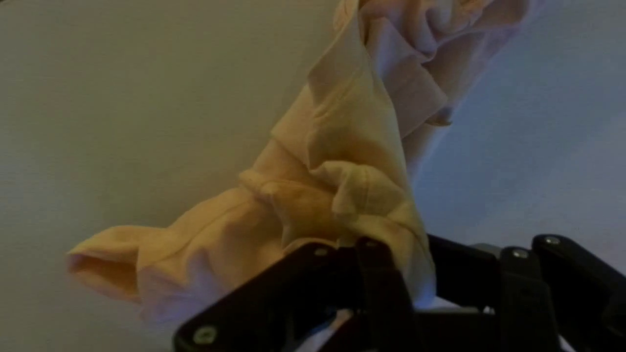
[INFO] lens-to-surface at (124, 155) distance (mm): 284
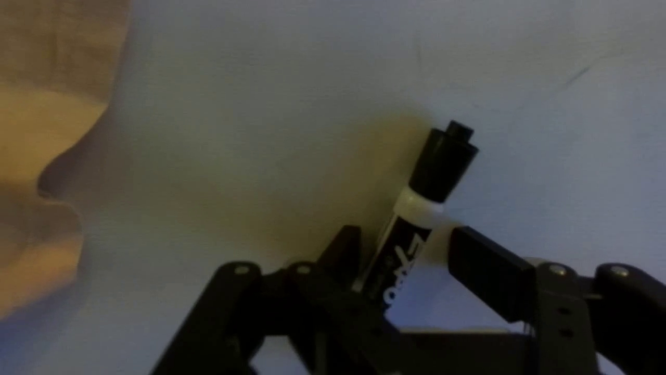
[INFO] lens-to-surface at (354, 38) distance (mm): 136
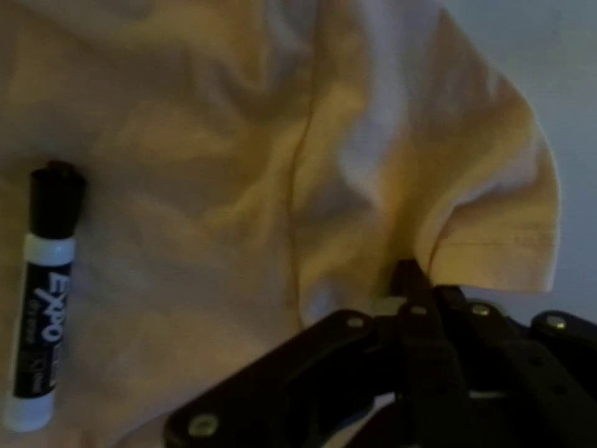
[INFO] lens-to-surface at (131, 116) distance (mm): 181
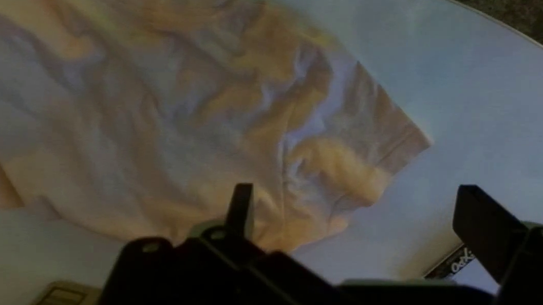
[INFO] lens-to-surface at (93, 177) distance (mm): 404
